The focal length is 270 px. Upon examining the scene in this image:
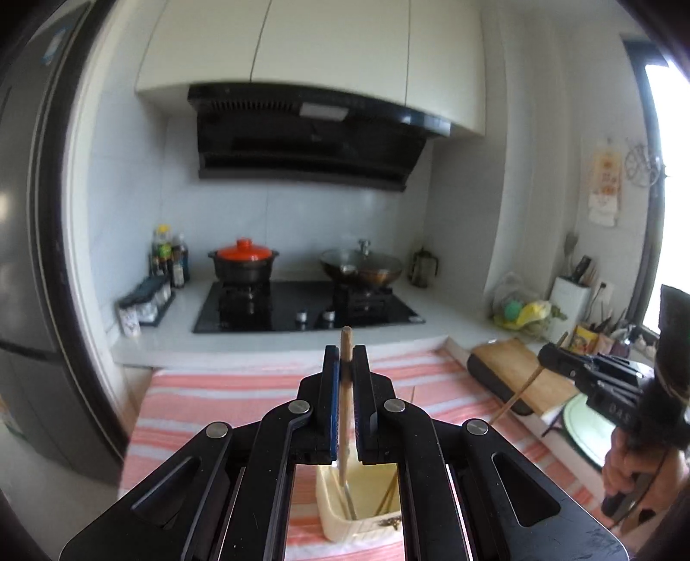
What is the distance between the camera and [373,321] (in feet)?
2.761

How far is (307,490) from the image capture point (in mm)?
341

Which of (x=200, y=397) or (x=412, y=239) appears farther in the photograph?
(x=412, y=239)

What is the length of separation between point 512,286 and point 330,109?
887 mm

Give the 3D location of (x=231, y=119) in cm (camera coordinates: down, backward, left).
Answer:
(-55.4, -70.9, 37.3)

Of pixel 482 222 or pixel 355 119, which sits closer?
pixel 355 119

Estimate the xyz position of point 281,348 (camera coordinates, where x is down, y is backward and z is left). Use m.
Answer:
(0.160, -0.652, 0.156)

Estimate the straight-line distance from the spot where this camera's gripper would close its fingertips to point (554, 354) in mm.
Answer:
179

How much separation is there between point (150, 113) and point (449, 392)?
1.281 metres

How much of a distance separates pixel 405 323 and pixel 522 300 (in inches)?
17.51

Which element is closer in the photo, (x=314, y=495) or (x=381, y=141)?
(x=314, y=495)

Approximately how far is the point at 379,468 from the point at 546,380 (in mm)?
534

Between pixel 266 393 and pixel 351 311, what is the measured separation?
0.427m

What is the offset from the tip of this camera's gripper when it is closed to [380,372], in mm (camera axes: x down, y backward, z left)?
(195, -548, -101)

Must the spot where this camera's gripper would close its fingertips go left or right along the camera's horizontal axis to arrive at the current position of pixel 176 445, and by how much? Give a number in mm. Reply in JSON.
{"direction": "left", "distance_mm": 311}

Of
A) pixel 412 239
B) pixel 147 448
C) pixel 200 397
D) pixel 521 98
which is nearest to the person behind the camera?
pixel 147 448

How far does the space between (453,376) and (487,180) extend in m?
0.720

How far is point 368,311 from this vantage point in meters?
0.908

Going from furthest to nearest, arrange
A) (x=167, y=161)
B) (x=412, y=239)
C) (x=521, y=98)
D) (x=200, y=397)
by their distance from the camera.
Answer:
(x=412, y=239) → (x=167, y=161) → (x=521, y=98) → (x=200, y=397)

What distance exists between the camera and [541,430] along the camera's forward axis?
0.409m

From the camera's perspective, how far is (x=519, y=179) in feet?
2.583

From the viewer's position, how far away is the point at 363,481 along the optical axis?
31.5 cm

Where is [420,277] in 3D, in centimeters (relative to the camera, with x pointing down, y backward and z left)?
(-4.0, -122.8, -36.9)

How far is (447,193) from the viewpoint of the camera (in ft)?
3.568

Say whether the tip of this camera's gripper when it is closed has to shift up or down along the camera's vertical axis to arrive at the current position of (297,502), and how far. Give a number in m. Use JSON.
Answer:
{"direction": "down", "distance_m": 0.309}

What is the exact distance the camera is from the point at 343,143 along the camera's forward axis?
886 mm

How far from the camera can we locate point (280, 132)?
2.626 feet
